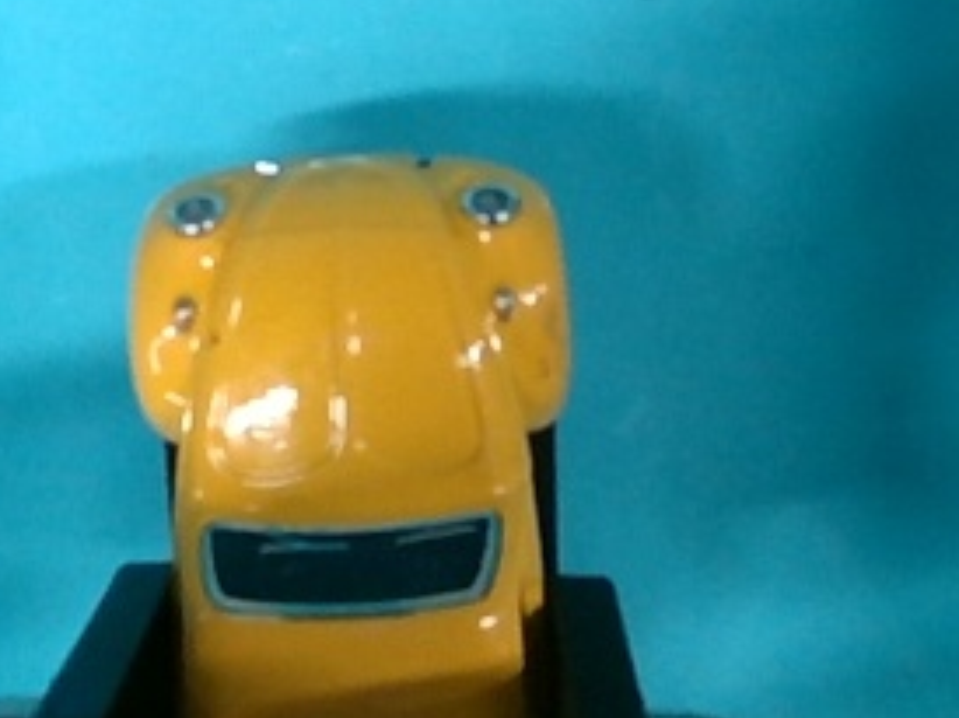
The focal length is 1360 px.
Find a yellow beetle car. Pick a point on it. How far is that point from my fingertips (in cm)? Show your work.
Where the fingertips would meet: at (363, 696), depth ≈ 16.4 cm
Yellow beetle car: at (341, 555), depth ≈ 13.4 cm
Forward = object depth - fingertip depth = 13.4 - 16.4 = -3.0 cm
Right of the fingertips ≈ 0.0 cm
Down from the fingertips ≈ -2.6 cm
Straight-line distance = √(forward² + right² + down²) = √((-3.0)² + 0.0² + (-2.6)²) = 4.0 cm
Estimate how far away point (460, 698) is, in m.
0.134
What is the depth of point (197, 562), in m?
0.136
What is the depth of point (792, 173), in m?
0.195
